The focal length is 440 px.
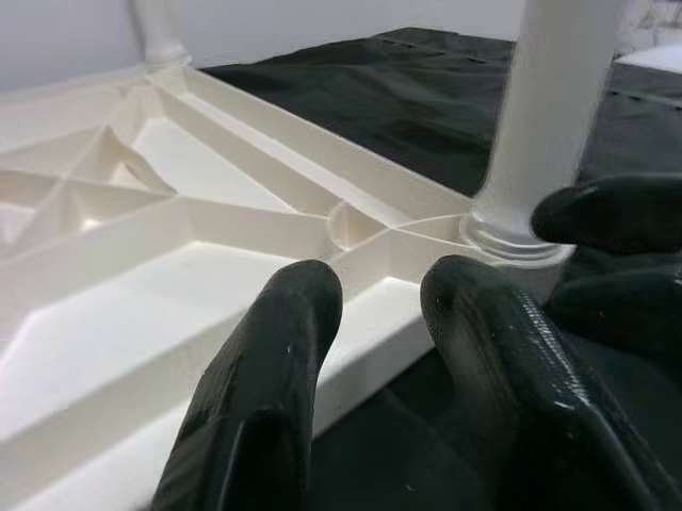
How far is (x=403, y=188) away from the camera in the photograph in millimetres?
236

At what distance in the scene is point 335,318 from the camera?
0.091 meters

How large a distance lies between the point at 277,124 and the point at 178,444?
304 mm

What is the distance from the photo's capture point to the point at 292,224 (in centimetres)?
20.2

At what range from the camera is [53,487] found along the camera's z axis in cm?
11.9

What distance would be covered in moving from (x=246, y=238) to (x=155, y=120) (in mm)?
240

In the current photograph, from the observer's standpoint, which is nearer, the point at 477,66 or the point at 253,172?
the point at 253,172

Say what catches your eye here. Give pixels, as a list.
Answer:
- ribbed underside (160, 213)

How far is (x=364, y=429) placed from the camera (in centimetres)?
15.3

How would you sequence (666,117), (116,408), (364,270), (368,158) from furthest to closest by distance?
(666,117) > (368,158) > (364,270) > (116,408)

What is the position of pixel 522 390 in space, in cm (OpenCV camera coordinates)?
(2.4, 1.8, 5.7)

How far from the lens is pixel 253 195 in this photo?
0.263 metres

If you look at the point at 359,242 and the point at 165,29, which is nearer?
the point at 359,242

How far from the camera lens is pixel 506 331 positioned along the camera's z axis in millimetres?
65

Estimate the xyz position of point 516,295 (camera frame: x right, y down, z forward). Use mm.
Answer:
(28, 6, 71)

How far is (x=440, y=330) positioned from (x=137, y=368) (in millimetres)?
101

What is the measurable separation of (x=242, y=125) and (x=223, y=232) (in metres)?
0.182

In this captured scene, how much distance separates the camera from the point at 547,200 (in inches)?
5.40
